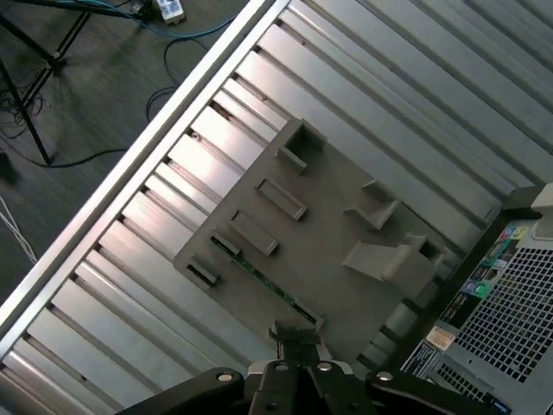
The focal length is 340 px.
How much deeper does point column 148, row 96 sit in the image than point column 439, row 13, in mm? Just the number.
814

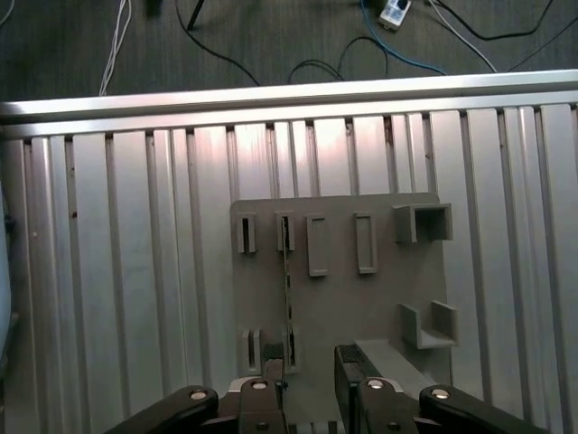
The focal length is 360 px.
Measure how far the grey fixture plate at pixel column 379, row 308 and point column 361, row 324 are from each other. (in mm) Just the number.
23

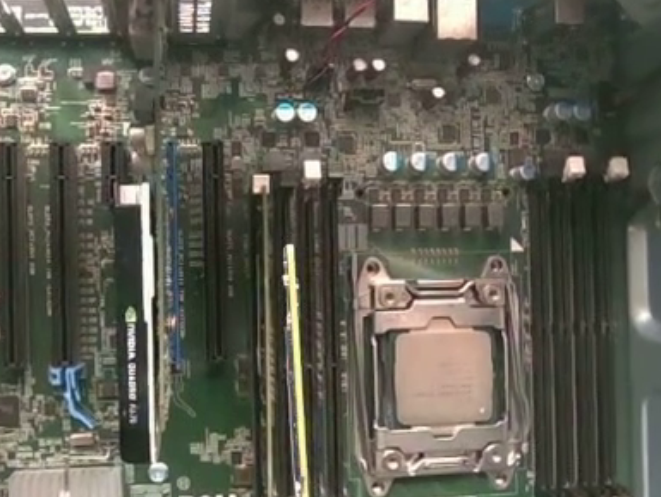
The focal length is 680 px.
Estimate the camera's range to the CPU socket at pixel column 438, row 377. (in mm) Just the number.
294

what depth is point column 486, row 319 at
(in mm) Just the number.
300

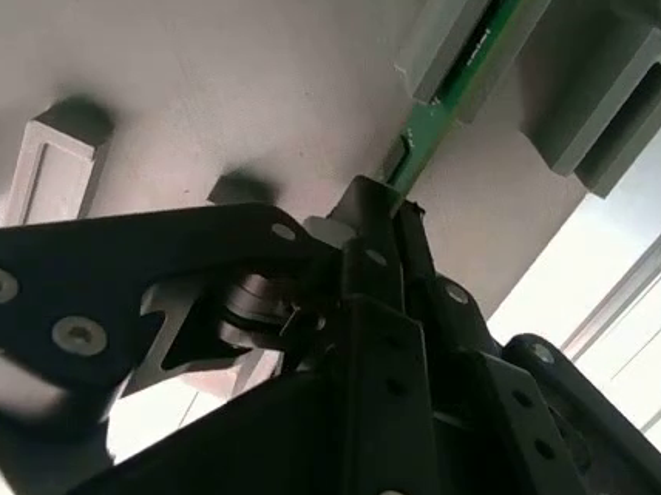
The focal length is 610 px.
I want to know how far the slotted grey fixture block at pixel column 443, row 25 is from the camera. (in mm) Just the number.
132

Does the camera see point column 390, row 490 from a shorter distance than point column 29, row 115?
yes

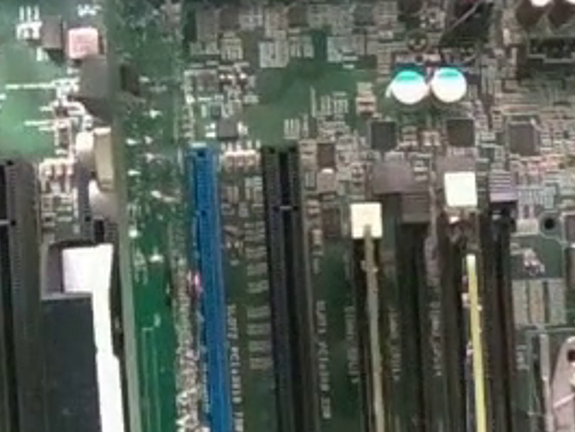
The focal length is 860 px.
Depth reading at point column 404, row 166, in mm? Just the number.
201

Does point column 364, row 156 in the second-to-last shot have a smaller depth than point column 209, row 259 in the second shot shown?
yes

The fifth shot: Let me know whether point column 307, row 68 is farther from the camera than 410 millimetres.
no

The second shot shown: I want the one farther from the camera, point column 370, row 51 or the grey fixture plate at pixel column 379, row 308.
point column 370, row 51

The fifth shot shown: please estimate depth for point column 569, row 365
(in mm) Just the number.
198

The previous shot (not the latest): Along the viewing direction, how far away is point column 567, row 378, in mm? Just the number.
117

